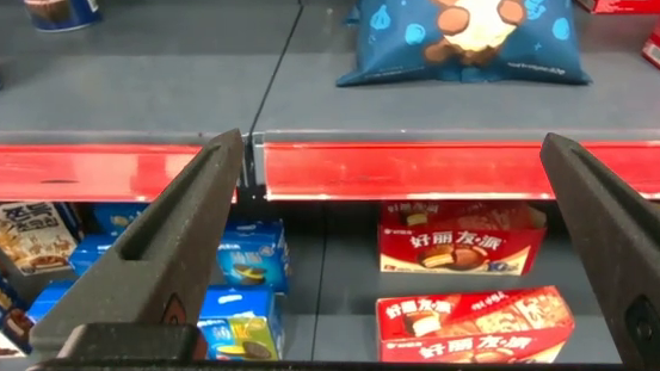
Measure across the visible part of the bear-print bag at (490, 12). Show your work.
Real span ≈ 16.9 cm
Edges: (360, 13), (571, 12)
Span in pixels = √((571 - 360)² + (13 - 12)²) = 211 px
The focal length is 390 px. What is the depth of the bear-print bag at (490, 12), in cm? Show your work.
Distance = focal length · real span / span in pixels = 390 · 16.9 / 211 = 31.2 cm
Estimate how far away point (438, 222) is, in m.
0.620
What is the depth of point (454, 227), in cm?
61.9
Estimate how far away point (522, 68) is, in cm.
33.1
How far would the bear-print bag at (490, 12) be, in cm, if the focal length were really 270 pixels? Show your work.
Distance = focal length · real span / span in pixels = 270 · 16.9 / 211 = 21.6 cm
